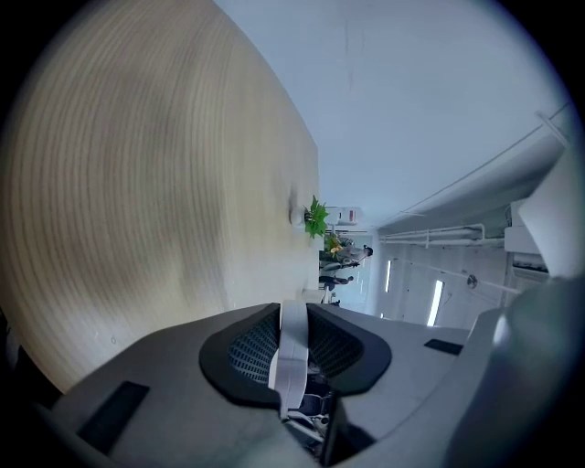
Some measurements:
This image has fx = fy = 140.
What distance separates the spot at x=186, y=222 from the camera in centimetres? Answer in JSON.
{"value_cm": 11.7}

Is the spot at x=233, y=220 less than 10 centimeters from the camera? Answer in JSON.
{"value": false}

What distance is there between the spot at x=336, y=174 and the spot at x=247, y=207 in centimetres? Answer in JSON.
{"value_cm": 127.6}

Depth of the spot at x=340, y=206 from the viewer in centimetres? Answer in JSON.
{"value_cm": 249.4}

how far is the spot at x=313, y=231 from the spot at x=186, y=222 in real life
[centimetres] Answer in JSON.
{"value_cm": 29.8}

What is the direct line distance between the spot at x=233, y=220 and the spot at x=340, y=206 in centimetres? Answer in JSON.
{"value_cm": 255.5}

